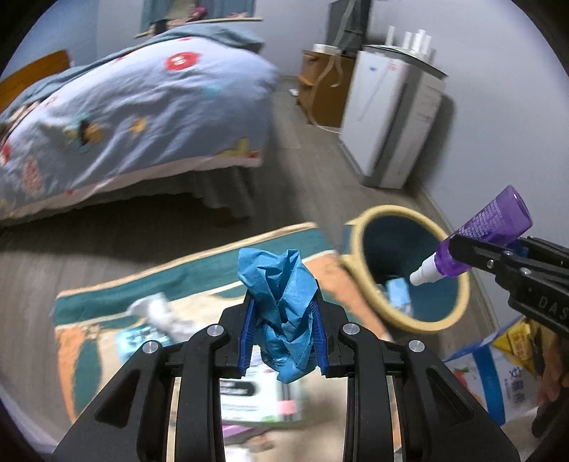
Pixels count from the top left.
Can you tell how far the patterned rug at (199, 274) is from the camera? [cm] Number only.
30.1
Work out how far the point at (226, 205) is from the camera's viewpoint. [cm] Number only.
57.1
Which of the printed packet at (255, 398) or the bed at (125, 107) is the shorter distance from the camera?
printed packet
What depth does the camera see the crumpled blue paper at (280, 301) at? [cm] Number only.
9.8
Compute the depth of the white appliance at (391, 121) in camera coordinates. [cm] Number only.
65.8
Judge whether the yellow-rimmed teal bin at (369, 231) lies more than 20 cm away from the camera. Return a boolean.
true
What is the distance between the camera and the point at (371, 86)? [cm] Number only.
69.6
